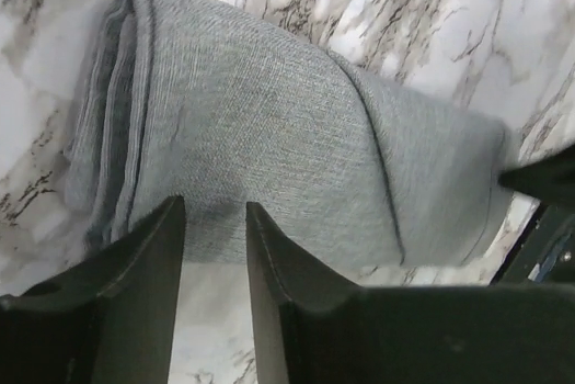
How far into the scene is the cloth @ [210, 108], counting from the camera (mm)? Answer in a sentence.
In this image, the depth of the cloth is roughly 139 mm.
Need the left-right offset of the cloth wrt the fingertips. Measure in mm. Answer in a sentence.
I need to move sideways to line up with the cloth, and the move is 1 mm to the right.
